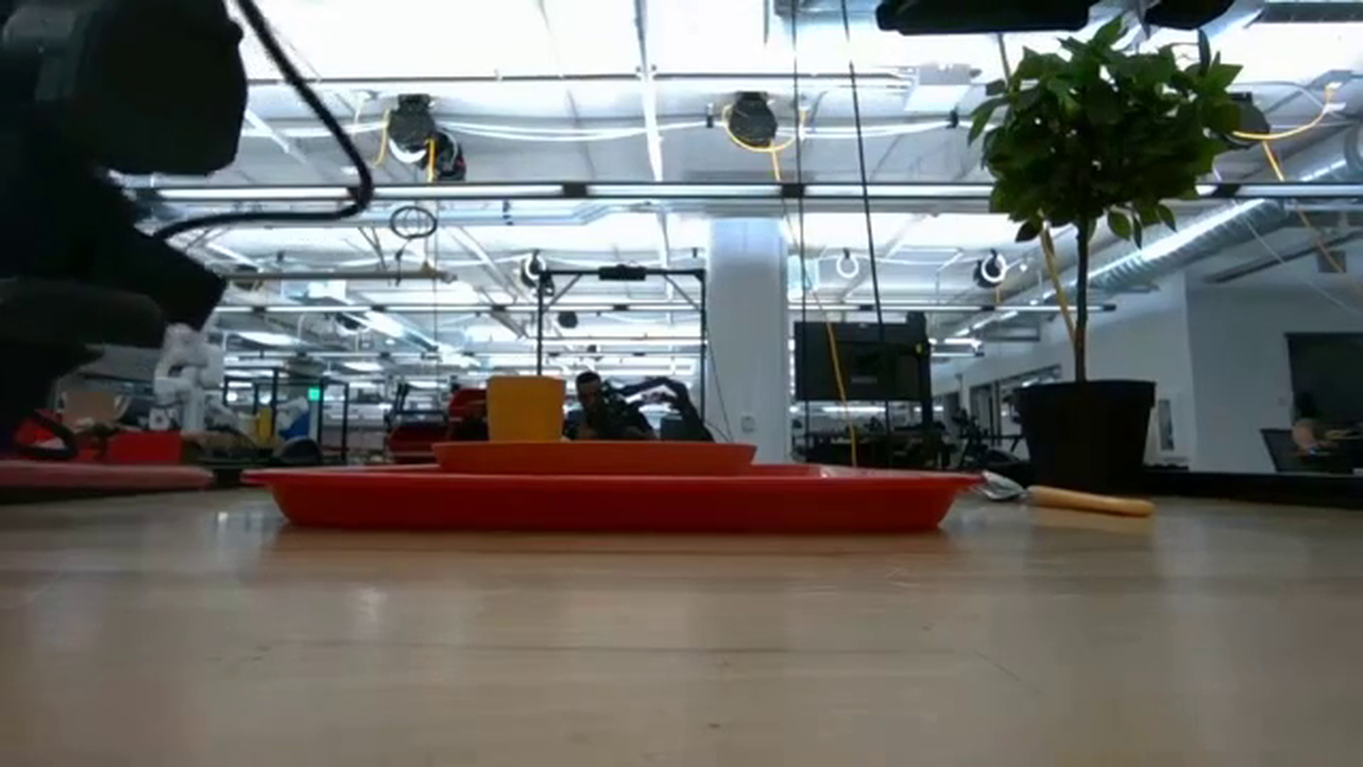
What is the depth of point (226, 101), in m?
0.28
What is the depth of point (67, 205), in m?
0.30
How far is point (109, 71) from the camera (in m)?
0.25
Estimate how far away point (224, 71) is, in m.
0.28
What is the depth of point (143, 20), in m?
0.26
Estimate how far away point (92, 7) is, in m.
0.24
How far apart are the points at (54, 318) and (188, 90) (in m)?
0.10
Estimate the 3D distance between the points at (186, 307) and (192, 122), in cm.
11.5
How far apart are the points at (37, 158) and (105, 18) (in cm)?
8.9
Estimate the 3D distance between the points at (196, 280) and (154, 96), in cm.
11.7
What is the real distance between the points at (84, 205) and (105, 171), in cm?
2.0
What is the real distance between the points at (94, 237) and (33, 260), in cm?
7.4
